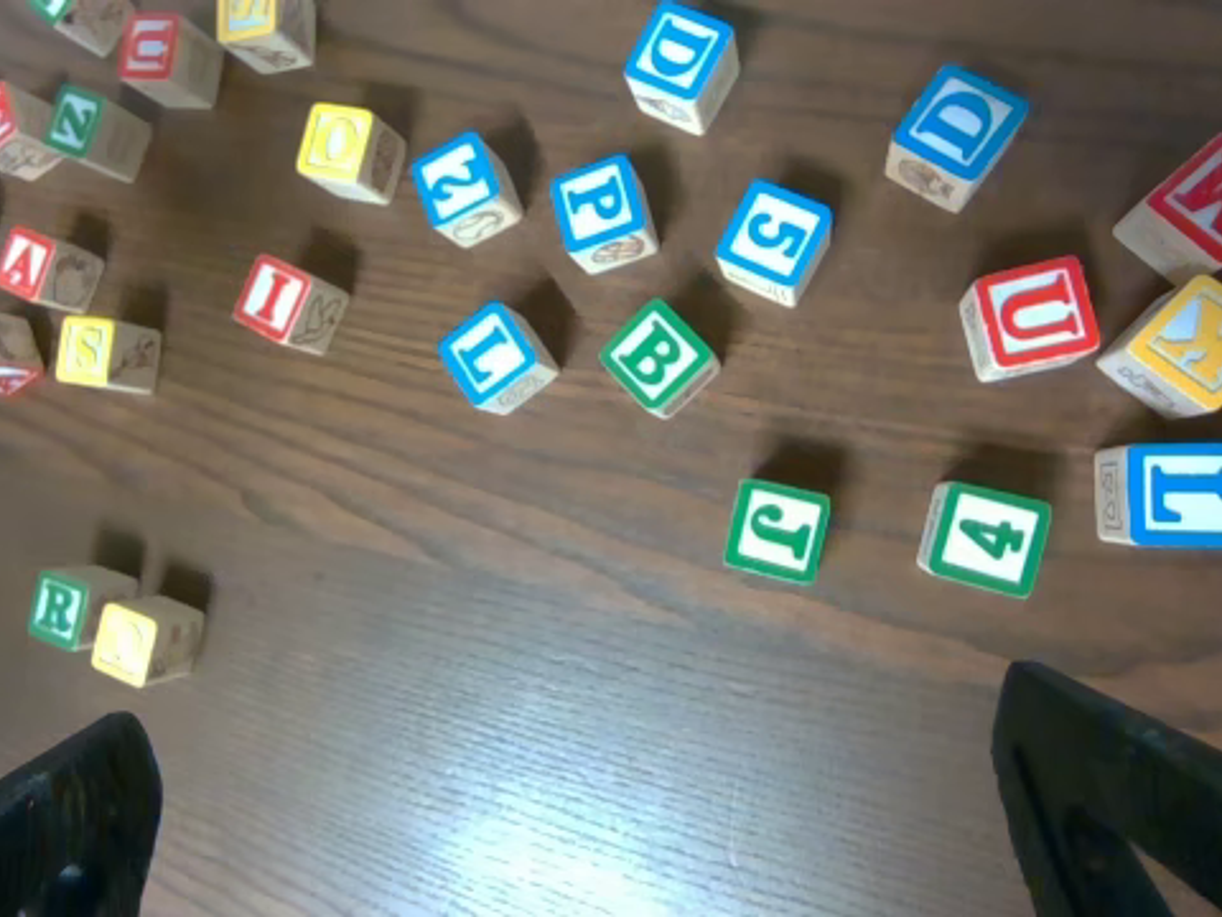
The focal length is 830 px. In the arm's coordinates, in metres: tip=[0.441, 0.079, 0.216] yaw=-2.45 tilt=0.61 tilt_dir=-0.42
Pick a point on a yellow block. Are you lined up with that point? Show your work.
Yellow block: at (337, 126)
Spot straight below the gripper: (725, 612)
Offset right in the image ≈ -0.148 m
Offset up in the image ≈ 0.193 m
Image right, in the arm's axes = (cos(yaw), sin(yaw)) = (cos(-2.45), sin(-2.45)) = (-0.770, -0.638)
Image up, in the arm's axes = (-sin(yaw), cos(yaw)) = (0.638, -0.770)
Move = offset right × image right + offset up × image up = -0.148 × (-0.770, -0.638) + 0.193 × (0.638, -0.770) = (0.237, -0.054) m
Goal = tip + move = (0.441, 0.079) + (0.237, -0.054) = (0.678, 0.025) m
Length of the move = √(0.237² + (-0.054)²) = 0.243 m
Lined up (within 0.02 m)? 0.243 ≥ 0.02, so no
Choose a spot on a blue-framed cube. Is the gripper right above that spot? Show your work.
Blue-framed cube: at (777, 238)
Spot straight below the gripper: (725, 612)
Offset right in the image ≈ 0.023 m
Offset up in the image ≈ 0.128 m
Image right, in the arm's axes = (cos(yaw), sin(yaw)) = (cos(-2.45), sin(-2.45)) = (-0.770, -0.638)
Image up, in the arm's axes = (-sin(yaw), cos(yaw)) = (0.638, -0.770)
Move = offset right × image right + offset up × image up = 0.023 × (-0.770, -0.638) + 0.128 × (0.638, -0.770) = (0.064, -0.113) m
Goal = tip + move = (0.441, 0.079) + (0.064, -0.113) = (0.505, -0.034) m
Length of the move = √(0.064² + (-0.113)²) = 0.130 m
Lined up (within 0.02 m)? 0.130 ≥ 0.02, so no
